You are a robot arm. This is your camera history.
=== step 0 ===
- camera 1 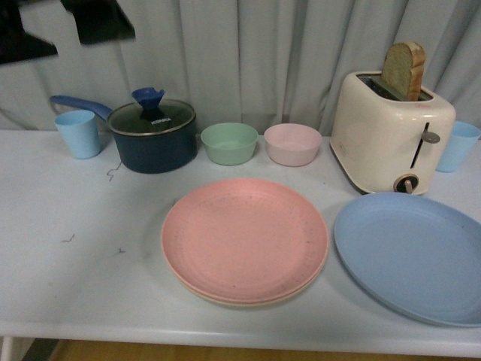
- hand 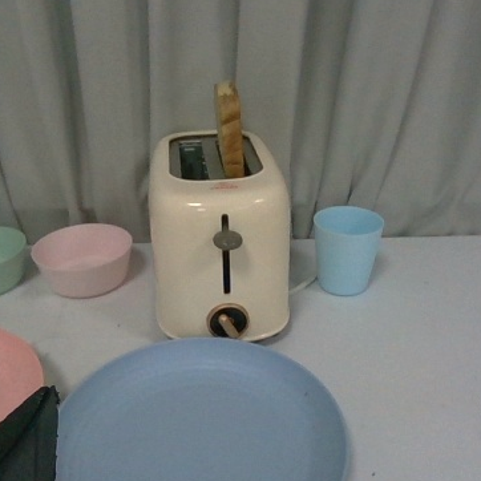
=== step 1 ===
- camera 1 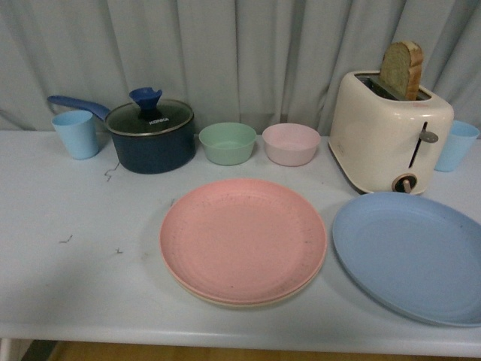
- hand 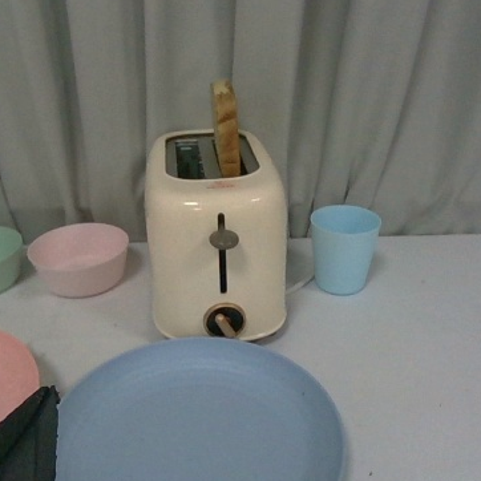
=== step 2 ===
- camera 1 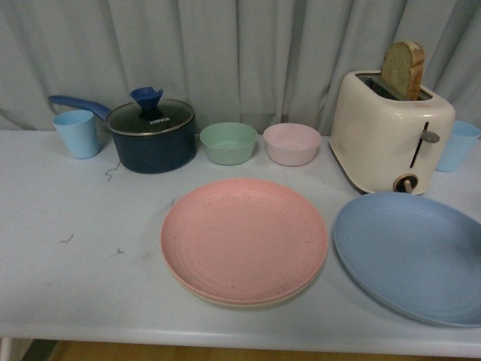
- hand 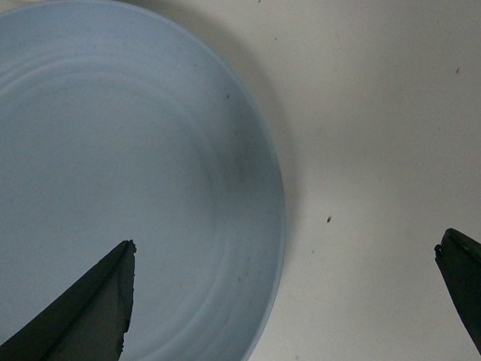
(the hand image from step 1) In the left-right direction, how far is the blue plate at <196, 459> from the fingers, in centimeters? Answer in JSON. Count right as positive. {"right_cm": -1.9}
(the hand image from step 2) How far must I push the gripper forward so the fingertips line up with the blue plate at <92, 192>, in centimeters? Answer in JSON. {"answer_cm": 9.1}
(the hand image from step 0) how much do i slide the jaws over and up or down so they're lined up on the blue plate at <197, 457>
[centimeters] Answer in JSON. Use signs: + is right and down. {"right_cm": -1.8, "down_cm": 25.6}
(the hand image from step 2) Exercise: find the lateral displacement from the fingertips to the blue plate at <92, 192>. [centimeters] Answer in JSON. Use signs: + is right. {"right_cm": -9.0}
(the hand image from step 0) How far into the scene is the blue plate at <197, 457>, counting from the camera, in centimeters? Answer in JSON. {"answer_cm": 40.3}
